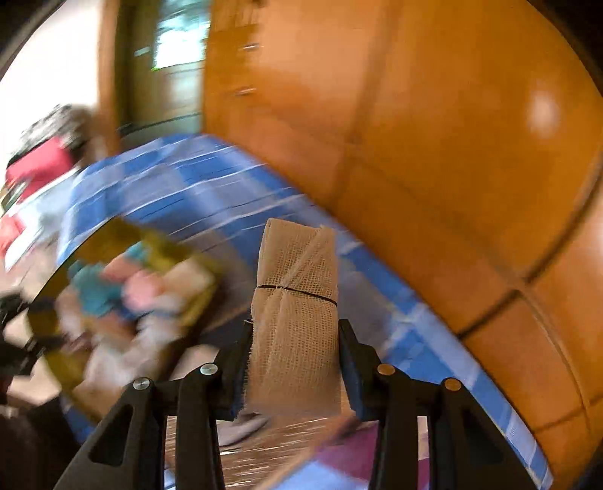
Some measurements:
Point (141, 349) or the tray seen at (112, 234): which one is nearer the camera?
Point (141, 349).
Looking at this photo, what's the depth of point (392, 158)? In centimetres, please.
33.2 centimetres.
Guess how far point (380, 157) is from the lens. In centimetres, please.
34.8 centimetres.
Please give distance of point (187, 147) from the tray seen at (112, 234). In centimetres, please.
45.4 centimetres.
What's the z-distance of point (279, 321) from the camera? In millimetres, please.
97 millimetres.
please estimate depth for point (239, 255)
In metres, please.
0.377 metres.
